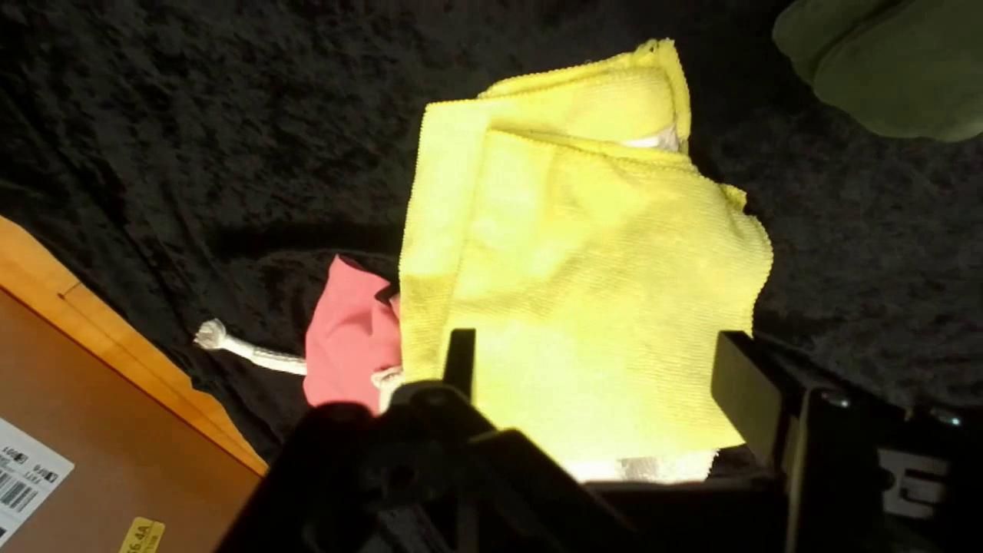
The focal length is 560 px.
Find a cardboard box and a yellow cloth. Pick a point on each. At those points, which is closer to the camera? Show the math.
Cardboard box: pixel (114, 431), depth ≈ 47.8 cm
Yellow cloth: pixel (584, 253), depth ≈ 26.9 cm
Depths: 26.9 < 47.8
Answer: yellow cloth
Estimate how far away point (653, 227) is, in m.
0.27
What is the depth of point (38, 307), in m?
0.47
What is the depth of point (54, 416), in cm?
45.1
